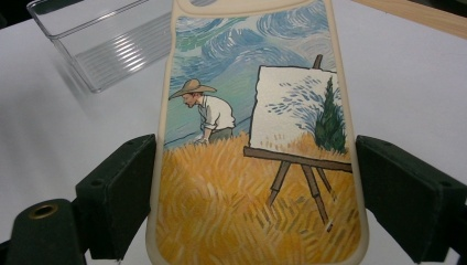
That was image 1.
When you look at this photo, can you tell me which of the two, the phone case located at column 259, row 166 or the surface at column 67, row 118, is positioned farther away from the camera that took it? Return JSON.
{"estimate": "surface at column 67, row 118"}
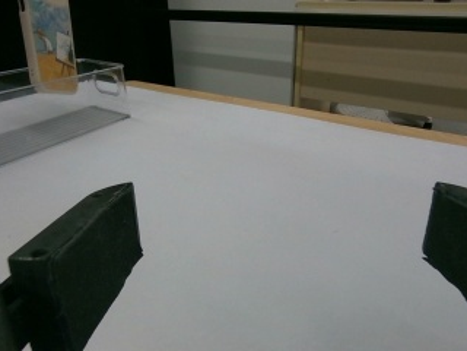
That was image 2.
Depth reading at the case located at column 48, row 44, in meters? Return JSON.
{"estimate_m": 0.418}
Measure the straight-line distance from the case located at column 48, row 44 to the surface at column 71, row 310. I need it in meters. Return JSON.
{"estimate_m": 0.452}
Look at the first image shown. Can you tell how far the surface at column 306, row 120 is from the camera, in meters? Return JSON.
{"estimate_m": 0.087}
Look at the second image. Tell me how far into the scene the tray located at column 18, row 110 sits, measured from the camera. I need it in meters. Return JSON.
{"estimate_m": 0.354}
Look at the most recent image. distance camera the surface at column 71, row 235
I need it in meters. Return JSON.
{"estimate_m": 0.066}
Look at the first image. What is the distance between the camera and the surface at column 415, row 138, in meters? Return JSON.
{"estimate_m": 0.213}
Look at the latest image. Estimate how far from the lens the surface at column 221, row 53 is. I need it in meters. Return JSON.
{"estimate_m": 1.657}
